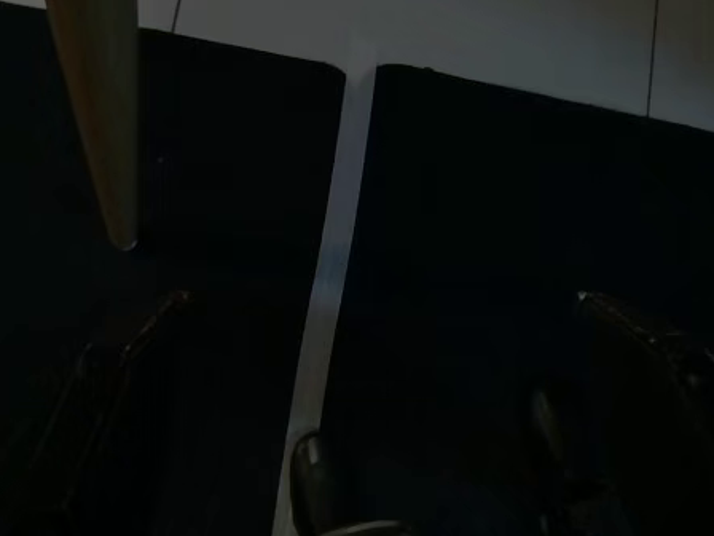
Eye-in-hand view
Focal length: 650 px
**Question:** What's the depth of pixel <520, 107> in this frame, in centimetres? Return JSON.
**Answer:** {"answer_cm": 74.4}

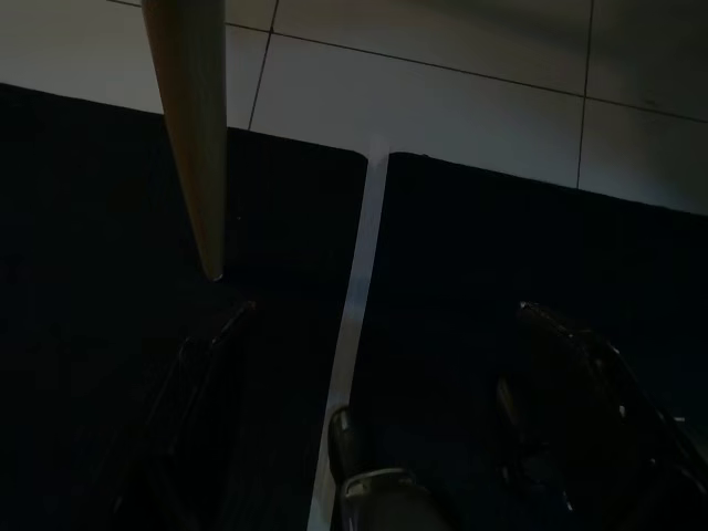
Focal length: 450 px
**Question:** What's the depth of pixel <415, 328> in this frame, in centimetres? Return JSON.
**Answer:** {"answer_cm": 67.1}

